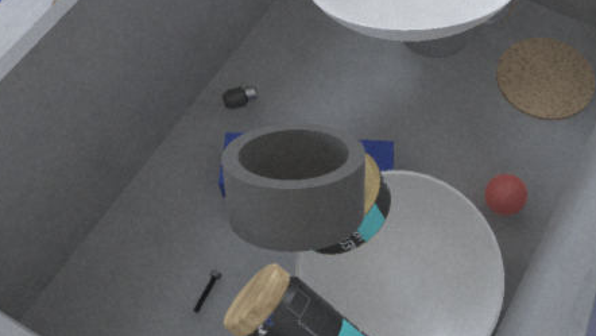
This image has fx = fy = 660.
Is it more than 46cm from the camera to the bowl seen at <417, 281>?
Options: Yes | No
Yes
What distance separates pixel <461, 228> from the camera?
Options: 58.6cm | 30.8cm | 16.2cm
58.6cm
Tell me how far it is between the plug seen at <239, 96> and pixel <580, 244>.
Options: 10.2cm | 5.2cm | 39.6cm | 20.1cm
39.6cm
Of the plug seen at <239, 96> and pixel <308, 186>, which has the smaller depth?
Options: the plug seen at <239, 96> | pixel <308, 186>
pixel <308, 186>
Give me the direct distance from the coaster seen at <545, 78> to pixel <461, 228>.
Options: 21.8cm | 44.9cm
21.8cm
Of the coaster seen at <545, 78> and pixel <394, 231>, is the latter farther from the camera?
Options: No | Yes
No
Tell me how far into the scene pixel <580, 244> sits, measured from the camera.
Options: 38.2cm | 17.8cm | 8.3cm | 3.9cm
38.2cm
